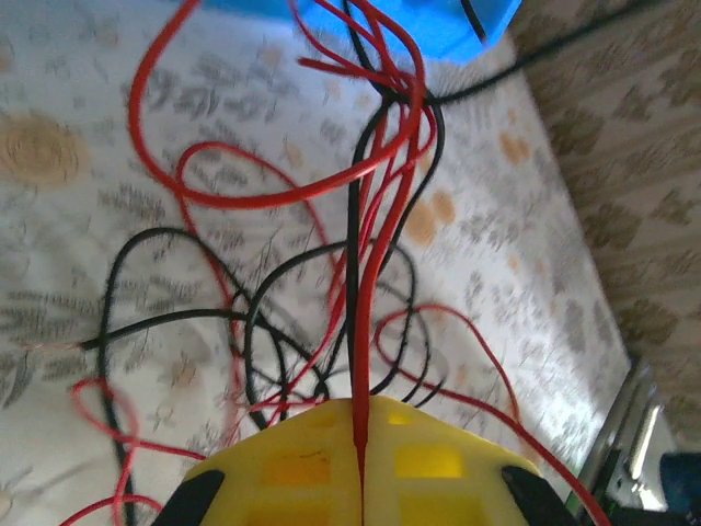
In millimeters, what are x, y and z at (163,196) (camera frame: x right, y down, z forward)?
(-81, -29, 181)

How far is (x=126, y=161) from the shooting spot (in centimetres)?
17.4

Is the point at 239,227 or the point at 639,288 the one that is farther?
the point at 639,288

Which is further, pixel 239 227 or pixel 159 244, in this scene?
pixel 239 227

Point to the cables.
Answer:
(367,329)

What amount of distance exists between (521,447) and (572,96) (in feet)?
1.592

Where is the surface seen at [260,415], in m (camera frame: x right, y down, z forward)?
(-0.038, 0.062, 0.174)

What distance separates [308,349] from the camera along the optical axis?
212 mm

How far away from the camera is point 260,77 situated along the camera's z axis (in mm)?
237

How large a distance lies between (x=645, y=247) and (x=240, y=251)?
1.880 ft

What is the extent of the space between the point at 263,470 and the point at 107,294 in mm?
120

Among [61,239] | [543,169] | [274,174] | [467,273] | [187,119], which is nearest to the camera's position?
[61,239]

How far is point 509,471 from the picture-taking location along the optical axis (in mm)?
62

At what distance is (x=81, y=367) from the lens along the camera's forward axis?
0.476 ft

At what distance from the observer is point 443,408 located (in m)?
0.270

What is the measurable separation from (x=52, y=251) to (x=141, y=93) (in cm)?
7.9

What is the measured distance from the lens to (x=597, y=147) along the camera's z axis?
22.70 inches

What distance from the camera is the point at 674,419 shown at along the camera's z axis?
587 mm
